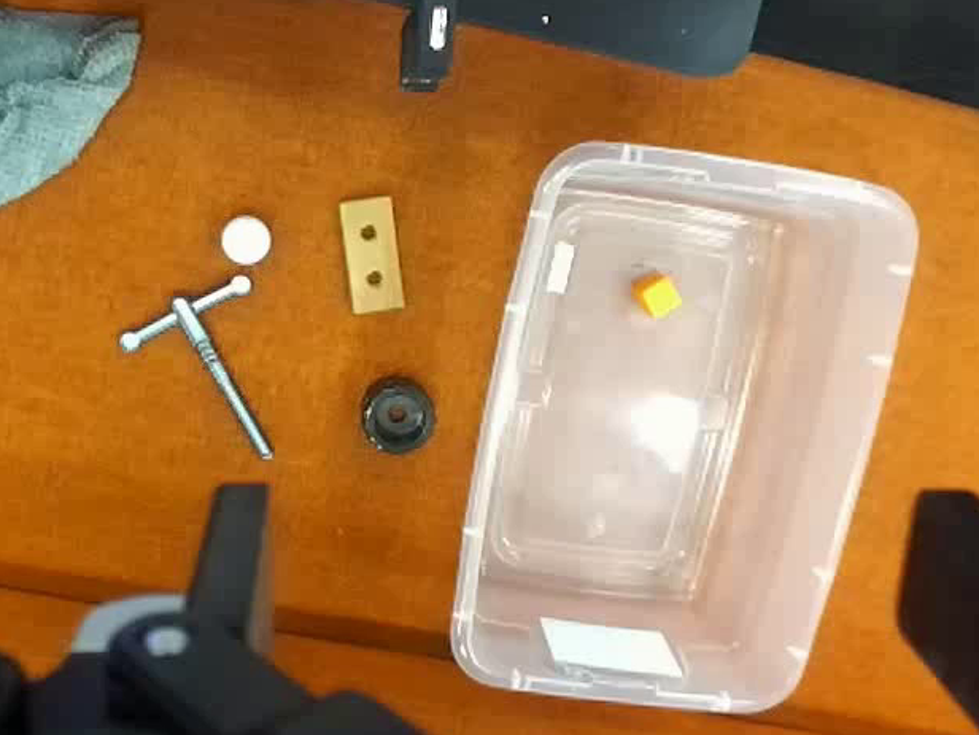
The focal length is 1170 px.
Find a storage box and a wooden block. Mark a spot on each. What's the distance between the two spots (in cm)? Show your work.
Storage box: at (839, 401), depth: about 86.2 cm
Wooden block: at (371, 256), depth: about 89.7 cm
Offset across the image: about 36.4 cm
Depth offset = 89.7 - 86.2 = 3.5 cm
Distance = sqrt(offset across the image^2 + depth offset^2) = sqrt(36.4^2 + 3.5^2) = 36.6 cm
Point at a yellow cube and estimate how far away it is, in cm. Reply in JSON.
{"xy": [658, 295], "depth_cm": 90.2}
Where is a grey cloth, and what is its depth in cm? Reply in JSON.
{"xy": [2, 105], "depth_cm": 85.2}
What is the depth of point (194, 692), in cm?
10.7
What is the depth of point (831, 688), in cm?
103.7
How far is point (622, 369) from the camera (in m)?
0.95
